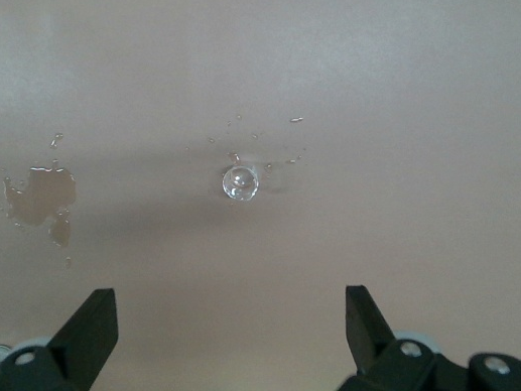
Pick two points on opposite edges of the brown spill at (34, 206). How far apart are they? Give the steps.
Real size: about 9.6 cm
Endpoints: (10, 206), (67, 206)
Size in pixels = 67 - 10 = 57 px
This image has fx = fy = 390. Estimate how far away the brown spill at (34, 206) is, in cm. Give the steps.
Distance = focal length * real size / size in pixels = 390 * 9.6 / 57 = 65.7 cm
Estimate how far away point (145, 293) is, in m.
0.657
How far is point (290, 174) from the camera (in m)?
0.622
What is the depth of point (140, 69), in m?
0.606
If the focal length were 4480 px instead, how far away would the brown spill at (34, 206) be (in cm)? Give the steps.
Distance = focal length * real size / size in pixels = 4480 * 9.6 / 57 = 754.5 cm
